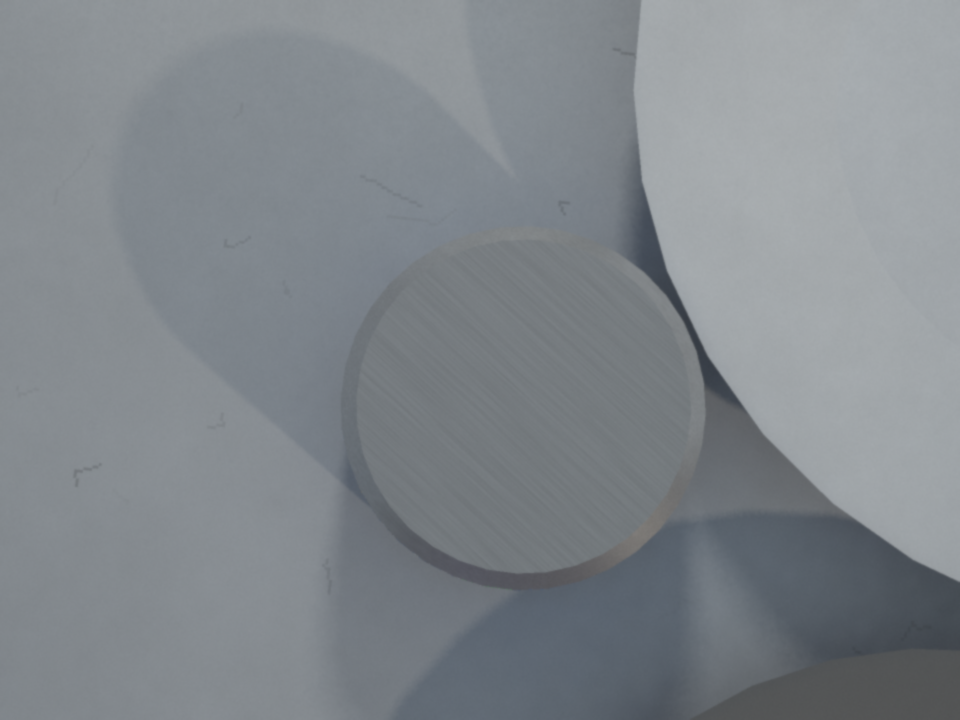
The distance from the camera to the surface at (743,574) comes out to 33.4 cm.
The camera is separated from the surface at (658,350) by 30.5 cm.
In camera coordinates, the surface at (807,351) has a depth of 32.5 cm.
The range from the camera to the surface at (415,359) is 30.5 cm.
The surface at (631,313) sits 30.6 cm from the camera.
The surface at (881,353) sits 33.2 cm from the camera.
